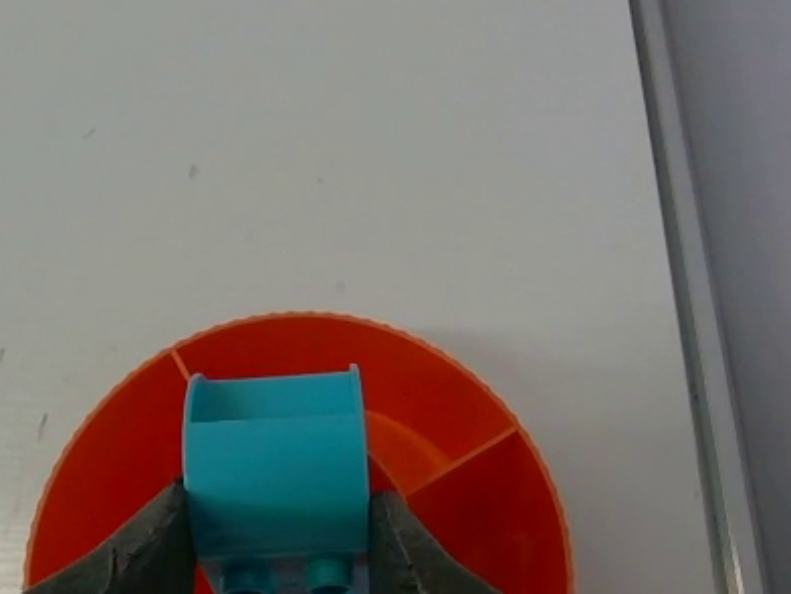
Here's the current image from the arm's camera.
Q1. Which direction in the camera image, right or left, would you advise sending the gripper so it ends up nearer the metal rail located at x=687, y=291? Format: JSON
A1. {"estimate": "right"}

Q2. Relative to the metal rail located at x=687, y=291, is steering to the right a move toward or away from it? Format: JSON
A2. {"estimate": "toward"}

